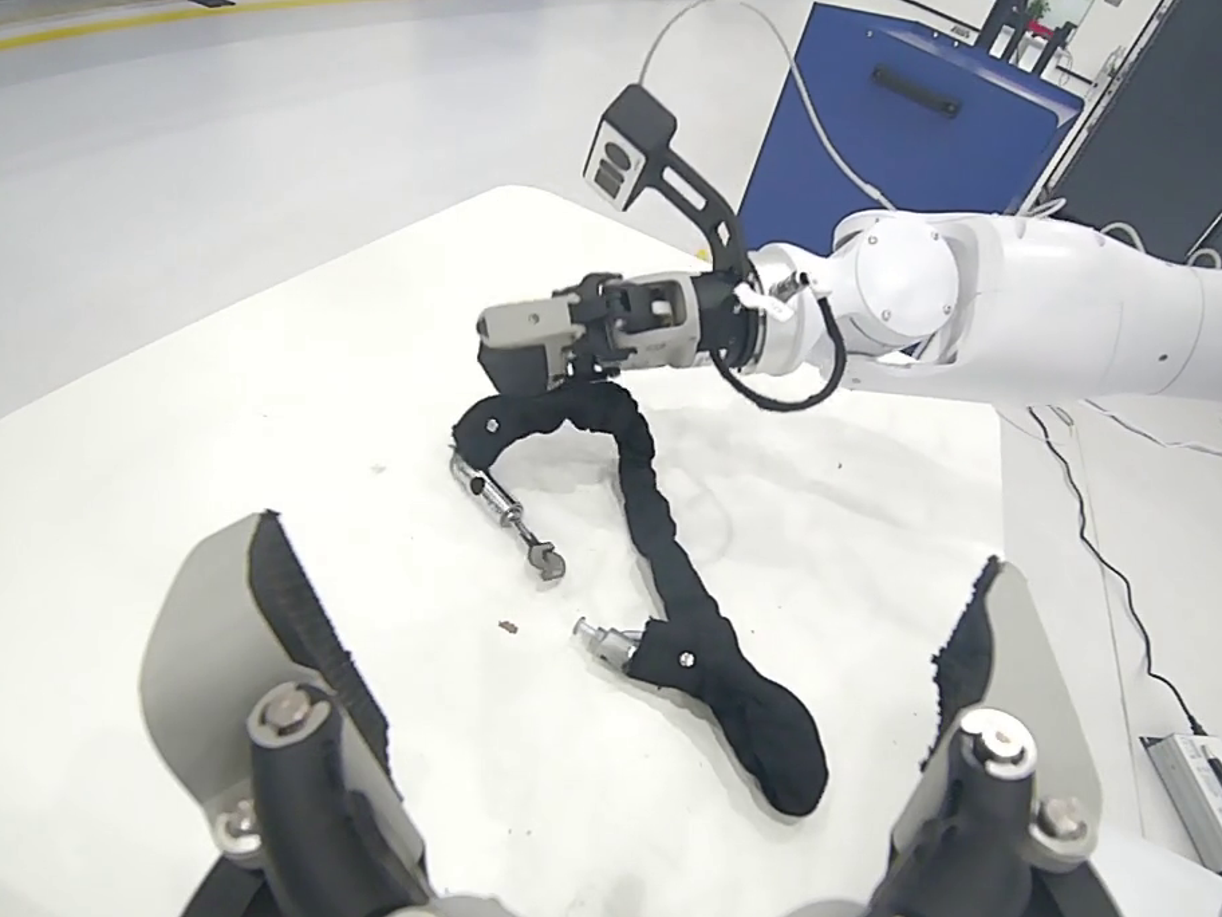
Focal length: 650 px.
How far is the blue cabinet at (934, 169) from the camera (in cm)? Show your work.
Real size ≈ 41.2 cm
Endpoints: (775, 112), (1021, 201)
Size in the image = √((1021 - 775)² + (201 - 112)²) = 262 px
Distance = focal length × real size / size in the image = 650 × 41.2 / 262 = 102.2 cm
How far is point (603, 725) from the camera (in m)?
0.32
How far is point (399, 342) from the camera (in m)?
0.48
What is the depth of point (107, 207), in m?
1.48
